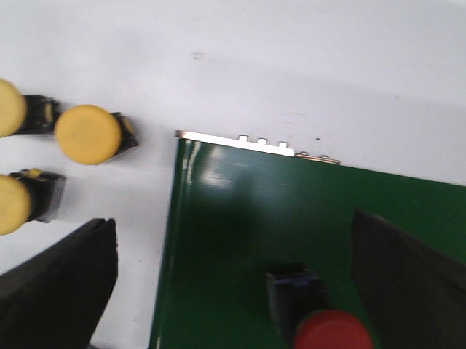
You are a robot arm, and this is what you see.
Operator: Tell me how wide the yellow-capped button at pixel (88,131) is.
Robot: 3.7 cm or so.
Operator: Depth reading at the yellow-orange button at pixel (13,107)?
Robot: The camera is 21.8 cm from the yellow-orange button at pixel (13,107).
Operator: Tell me the distance from the viewpoint to the yellow-capped button at pixel (88,131).
Robot: It's about 22.2 cm away.
